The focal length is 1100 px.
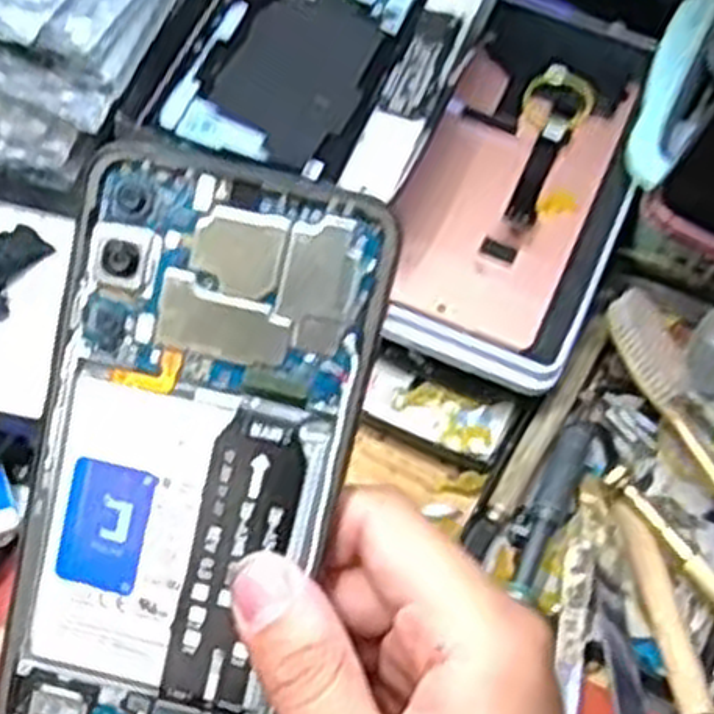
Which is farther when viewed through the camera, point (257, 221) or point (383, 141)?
point (383, 141)

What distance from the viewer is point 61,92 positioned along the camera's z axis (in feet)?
1.29

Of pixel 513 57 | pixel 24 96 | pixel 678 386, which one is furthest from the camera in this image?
pixel 513 57

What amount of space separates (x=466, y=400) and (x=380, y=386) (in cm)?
3.5

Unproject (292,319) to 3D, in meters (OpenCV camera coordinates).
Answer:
(-0.016, -0.009, 0.268)

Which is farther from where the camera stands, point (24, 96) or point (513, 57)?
point (513, 57)

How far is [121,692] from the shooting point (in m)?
0.28

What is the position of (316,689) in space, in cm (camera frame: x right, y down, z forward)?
(-0.9, 7.7, 25.0)

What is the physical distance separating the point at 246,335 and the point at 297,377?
0.02m

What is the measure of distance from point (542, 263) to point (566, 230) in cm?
1.9

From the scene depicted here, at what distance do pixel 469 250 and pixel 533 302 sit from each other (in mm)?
32

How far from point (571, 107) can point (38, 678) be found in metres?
0.33

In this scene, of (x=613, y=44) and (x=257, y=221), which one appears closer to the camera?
(x=257, y=221)

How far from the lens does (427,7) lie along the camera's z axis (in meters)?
0.48

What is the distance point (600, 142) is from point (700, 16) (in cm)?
6.5

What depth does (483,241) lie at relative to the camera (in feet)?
1.47

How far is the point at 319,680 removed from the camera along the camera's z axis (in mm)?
251

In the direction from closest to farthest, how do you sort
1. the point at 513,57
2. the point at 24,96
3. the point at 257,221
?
the point at 257,221
the point at 24,96
the point at 513,57

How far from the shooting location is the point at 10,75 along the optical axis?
0.39 metres

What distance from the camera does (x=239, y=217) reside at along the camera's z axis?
10.48 inches

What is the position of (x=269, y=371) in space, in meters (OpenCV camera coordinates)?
(-0.022, 0.004, 0.270)

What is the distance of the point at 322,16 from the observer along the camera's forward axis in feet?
1.53

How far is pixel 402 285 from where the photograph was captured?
0.43 metres
